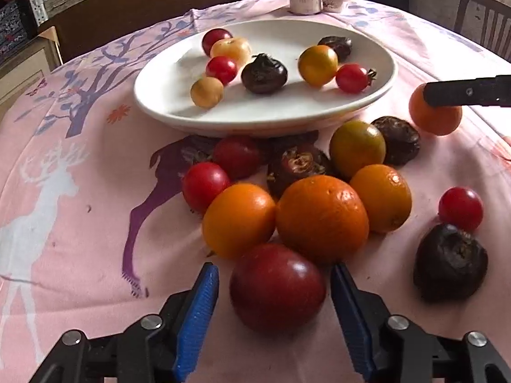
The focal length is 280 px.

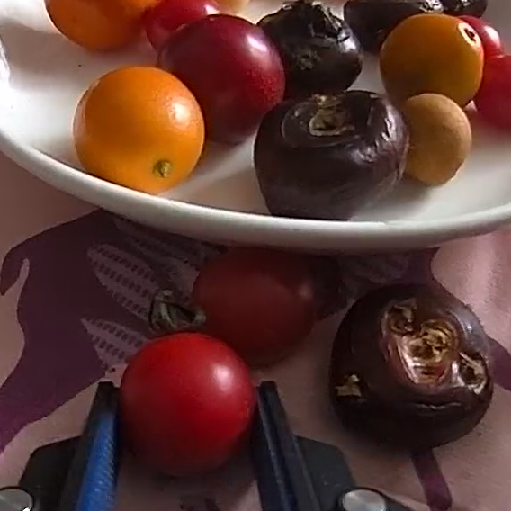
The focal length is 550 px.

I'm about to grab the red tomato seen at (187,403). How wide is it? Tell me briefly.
Best guess: 1.1 inches.

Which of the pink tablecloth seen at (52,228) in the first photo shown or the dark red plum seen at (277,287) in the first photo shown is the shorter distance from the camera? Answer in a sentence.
The dark red plum is nearer the lens.

